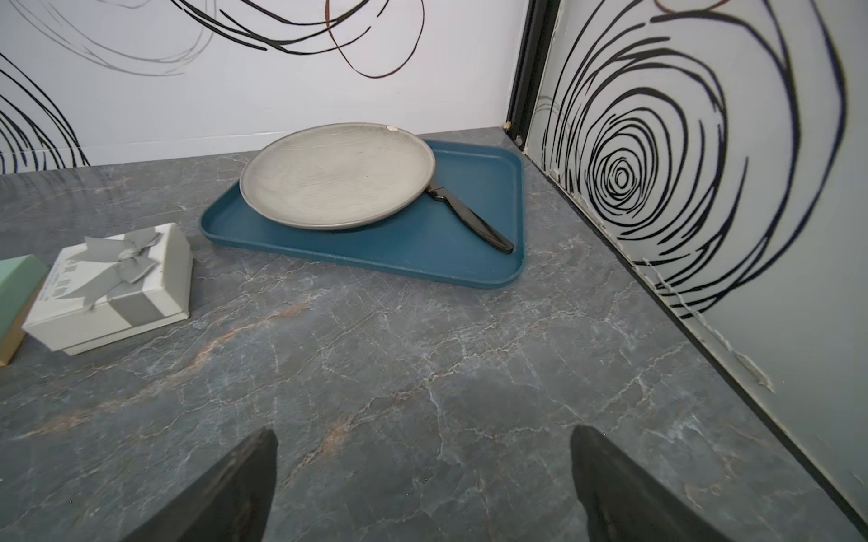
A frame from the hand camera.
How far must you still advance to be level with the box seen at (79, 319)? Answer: Approx. 3.8 inches
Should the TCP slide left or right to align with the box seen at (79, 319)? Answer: Left
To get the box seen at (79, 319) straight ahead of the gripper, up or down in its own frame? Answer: Down
